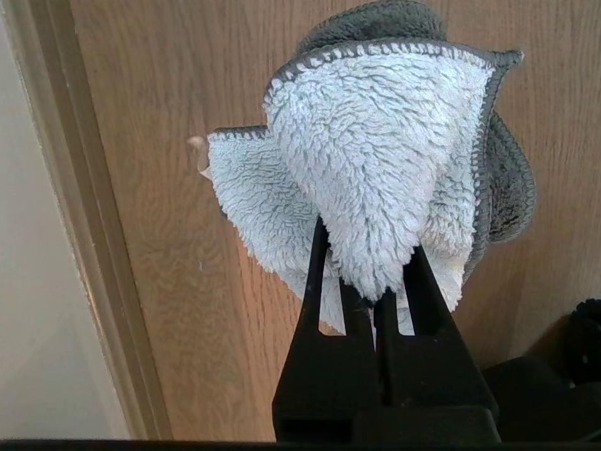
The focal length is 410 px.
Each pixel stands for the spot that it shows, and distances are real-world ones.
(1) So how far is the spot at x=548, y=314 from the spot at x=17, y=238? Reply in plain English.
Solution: Close to 0.614 m.
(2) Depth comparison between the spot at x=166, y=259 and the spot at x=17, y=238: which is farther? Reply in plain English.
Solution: That would be the spot at x=166, y=259.
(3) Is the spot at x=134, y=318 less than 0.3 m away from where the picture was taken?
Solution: no
